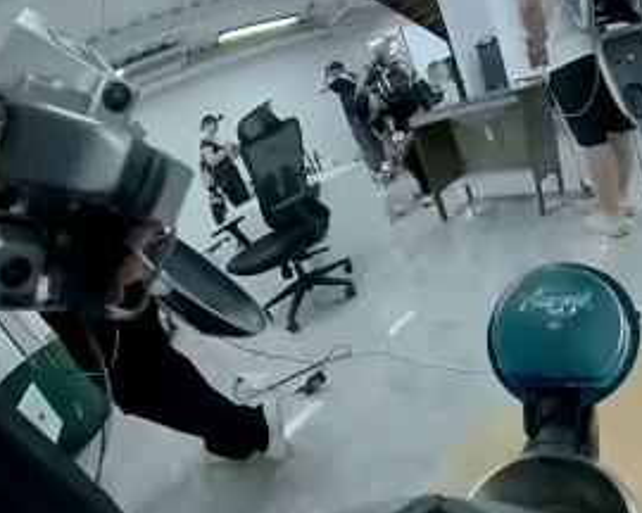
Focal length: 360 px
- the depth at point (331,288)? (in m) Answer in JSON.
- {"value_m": 2.345}
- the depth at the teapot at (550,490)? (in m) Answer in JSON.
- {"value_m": 0.142}
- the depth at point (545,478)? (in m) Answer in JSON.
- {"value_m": 0.146}
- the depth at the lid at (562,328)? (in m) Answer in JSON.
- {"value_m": 0.163}
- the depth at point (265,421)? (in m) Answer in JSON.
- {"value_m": 1.286}
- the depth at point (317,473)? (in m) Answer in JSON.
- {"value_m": 1.064}
